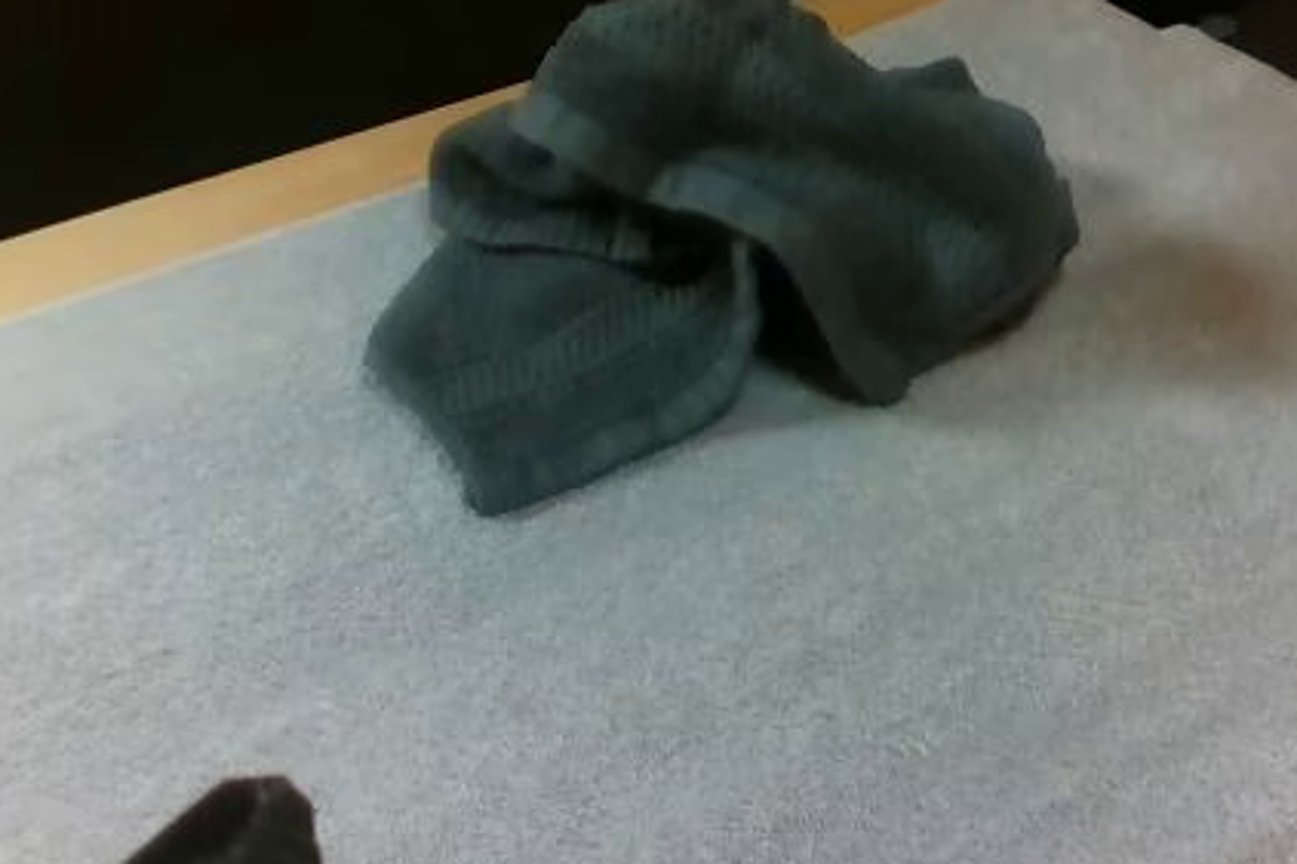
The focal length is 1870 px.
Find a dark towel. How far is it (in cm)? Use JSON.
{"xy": [696, 146], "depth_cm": 68.7}
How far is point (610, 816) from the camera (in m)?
0.536
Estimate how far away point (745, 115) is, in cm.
67.8
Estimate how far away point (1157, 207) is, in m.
0.797
